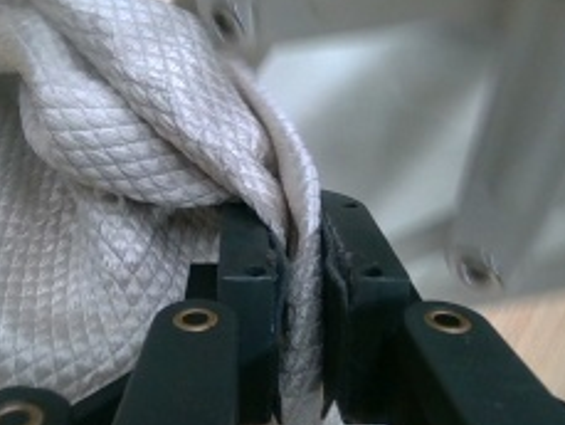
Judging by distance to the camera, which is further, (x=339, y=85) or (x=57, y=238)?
(x=339, y=85)

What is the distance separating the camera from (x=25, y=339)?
0.292ft

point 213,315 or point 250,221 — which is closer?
point 213,315

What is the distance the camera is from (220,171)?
0.094 m

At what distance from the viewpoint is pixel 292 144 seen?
96 mm

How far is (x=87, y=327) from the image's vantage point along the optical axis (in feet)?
0.307

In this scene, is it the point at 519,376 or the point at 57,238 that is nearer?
the point at 519,376

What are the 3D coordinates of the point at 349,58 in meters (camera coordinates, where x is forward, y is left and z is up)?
(0.164, -0.020, 0.047)

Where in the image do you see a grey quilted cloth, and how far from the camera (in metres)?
(85,142), 0.091 metres

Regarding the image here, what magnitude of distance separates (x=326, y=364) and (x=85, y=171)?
0.173ft

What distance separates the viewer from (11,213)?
0.097 meters

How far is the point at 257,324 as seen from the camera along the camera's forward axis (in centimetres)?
7.6

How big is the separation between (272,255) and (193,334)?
0.021 metres

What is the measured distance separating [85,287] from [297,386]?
42 millimetres

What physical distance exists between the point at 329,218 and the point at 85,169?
0.144 ft

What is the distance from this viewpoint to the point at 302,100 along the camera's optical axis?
15.2cm

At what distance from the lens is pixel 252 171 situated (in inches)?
3.75

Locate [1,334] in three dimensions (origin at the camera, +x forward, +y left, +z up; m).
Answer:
(0.087, 0.048, -0.021)
